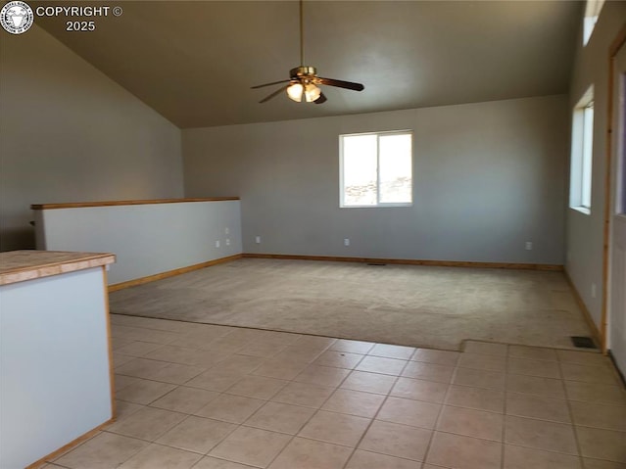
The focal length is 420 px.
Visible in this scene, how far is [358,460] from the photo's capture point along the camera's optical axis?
1.87 meters

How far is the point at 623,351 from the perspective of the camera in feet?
8.50

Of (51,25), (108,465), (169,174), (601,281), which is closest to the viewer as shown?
(108,465)

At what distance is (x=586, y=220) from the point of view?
12.9ft

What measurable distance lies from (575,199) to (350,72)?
10.9 feet

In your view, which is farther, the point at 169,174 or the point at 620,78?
the point at 169,174

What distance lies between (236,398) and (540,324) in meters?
2.77

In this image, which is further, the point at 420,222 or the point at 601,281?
the point at 420,222

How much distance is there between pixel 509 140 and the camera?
6167 mm

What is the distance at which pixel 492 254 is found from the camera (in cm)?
641

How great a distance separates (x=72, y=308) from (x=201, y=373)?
108 centimetres

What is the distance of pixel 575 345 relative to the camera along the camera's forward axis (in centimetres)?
320

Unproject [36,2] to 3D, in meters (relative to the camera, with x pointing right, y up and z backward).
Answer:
(-3.65, 3.07, -5.54)

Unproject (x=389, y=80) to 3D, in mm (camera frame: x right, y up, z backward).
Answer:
(1091, 2197, -5997)

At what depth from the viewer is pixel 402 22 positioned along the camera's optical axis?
189 inches

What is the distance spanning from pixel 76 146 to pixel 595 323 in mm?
7157

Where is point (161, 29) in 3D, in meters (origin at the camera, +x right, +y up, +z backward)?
(-1.99, 2.69, -5.51)

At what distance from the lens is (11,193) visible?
19.1 ft

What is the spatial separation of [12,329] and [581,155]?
565 cm

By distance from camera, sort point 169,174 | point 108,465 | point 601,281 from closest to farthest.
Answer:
point 108,465
point 601,281
point 169,174

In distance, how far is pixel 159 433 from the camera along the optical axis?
2142mm

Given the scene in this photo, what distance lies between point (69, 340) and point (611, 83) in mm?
3670

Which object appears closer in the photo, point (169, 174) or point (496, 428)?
point (496, 428)
